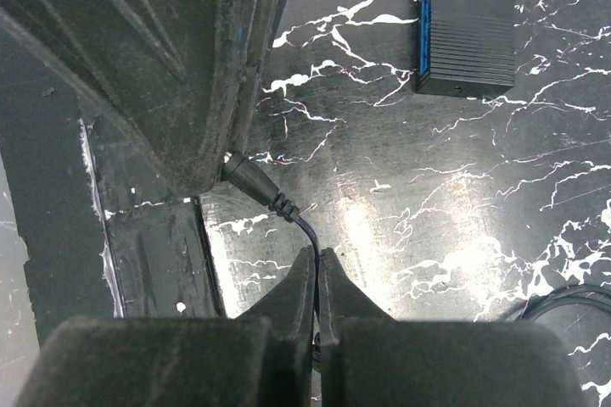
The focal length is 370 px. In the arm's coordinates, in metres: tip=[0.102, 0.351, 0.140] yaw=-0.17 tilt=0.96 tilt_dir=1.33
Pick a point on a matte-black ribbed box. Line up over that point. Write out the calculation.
Matte-black ribbed box: pixel (468, 64)
Where the gripper would land: (301, 247)
Error right in the image ≈ 0.119 m
Error up in the image ≈ 0.131 m
Image right, in the arm's axes = (cos(yaw), sin(yaw)) = (cos(-0.17), sin(-0.17)) = (0.986, -0.169)
Image up, in the arm's axes = (-sin(yaw), cos(yaw)) = (0.169, 0.986)
Move = error right × image right + error up × image up = 0.119 × (0.986, -0.169) + 0.131 × (0.169, 0.986) = (0.139, 0.109) m
Goal = tip + move = (0.102, 0.351) + (0.139, 0.109) = (0.241, 0.460) m
Length of the move = √(0.139² + 0.109²) = 0.177 m
Lined up before moving (within 0.02 m)? 0.177 ≥ 0.02, so no
